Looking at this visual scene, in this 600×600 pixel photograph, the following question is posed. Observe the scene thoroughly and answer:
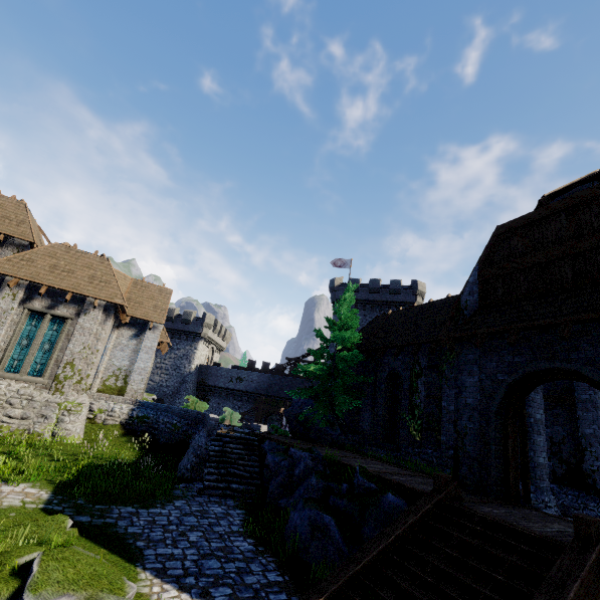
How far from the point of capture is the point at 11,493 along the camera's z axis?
9.08m

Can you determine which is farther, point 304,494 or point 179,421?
point 179,421

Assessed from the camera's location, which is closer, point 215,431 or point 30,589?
point 30,589

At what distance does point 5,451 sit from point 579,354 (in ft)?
68.9

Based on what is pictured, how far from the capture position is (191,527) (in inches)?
355

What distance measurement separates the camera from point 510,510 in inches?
310

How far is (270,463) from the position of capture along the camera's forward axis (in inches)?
497

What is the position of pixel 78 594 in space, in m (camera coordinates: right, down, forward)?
(-3.39, 4.53, 4.97)

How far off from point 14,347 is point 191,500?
13861 mm

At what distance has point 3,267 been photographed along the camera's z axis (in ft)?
58.6

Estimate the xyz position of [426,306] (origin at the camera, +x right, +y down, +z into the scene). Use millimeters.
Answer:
(7779, 408, 19532)

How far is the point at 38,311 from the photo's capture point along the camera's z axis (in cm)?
1824

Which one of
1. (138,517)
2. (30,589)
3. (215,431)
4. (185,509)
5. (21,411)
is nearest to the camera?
(30,589)

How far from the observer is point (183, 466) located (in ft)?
46.8

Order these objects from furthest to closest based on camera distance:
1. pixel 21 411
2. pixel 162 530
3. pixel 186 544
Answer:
pixel 21 411 > pixel 162 530 > pixel 186 544

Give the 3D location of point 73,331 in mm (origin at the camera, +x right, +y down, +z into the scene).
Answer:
(-12933, 1824, 18720)

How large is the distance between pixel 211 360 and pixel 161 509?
40622mm

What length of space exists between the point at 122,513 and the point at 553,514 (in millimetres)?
11861

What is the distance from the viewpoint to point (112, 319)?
20275 mm

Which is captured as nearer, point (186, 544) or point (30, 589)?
point (30, 589)

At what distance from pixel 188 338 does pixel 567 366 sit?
139 feet

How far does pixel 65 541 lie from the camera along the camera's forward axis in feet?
23.3

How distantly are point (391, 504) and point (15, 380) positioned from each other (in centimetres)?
1963
